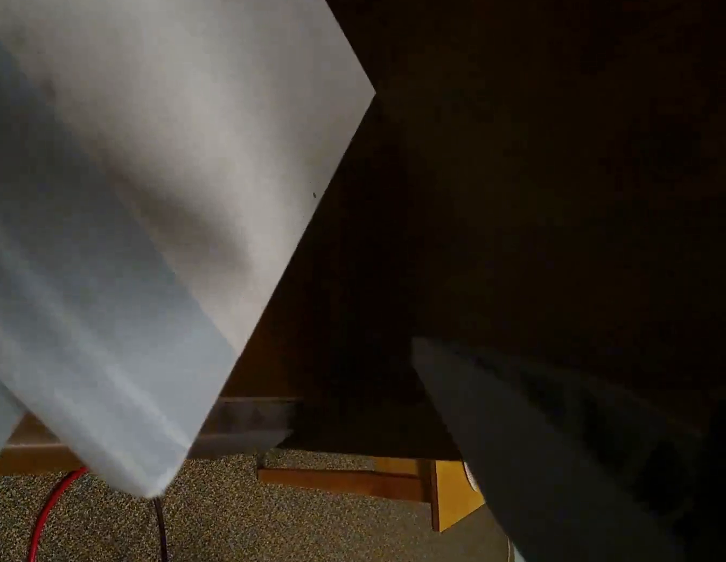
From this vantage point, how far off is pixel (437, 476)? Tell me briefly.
Relative to the camera, pixel (437, 476) sits at a depth of 40.9 in.

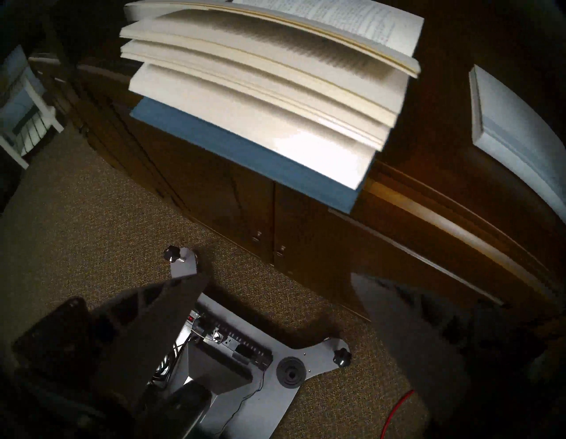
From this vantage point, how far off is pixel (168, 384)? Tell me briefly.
Relative to the camera, pixel (168, 384) sits at a depth of 23.0 in.

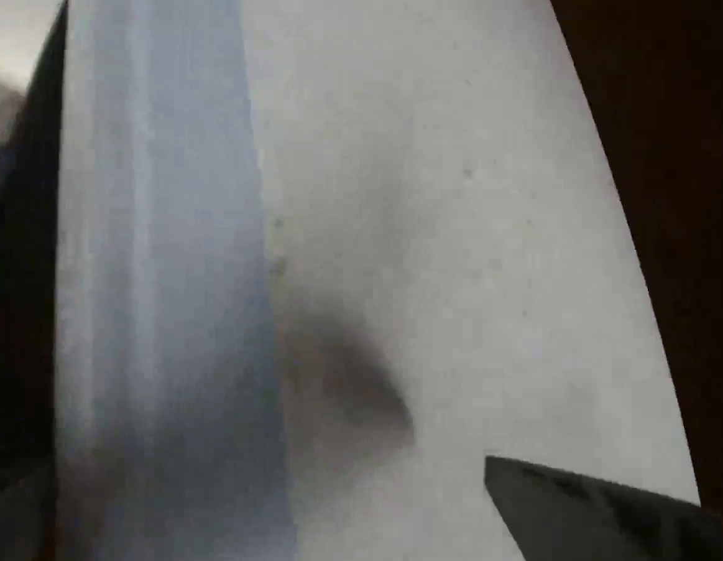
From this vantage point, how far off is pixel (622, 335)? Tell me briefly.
Relative to the camera, pixel (622, 335) sits at a depth of 8.2 in.

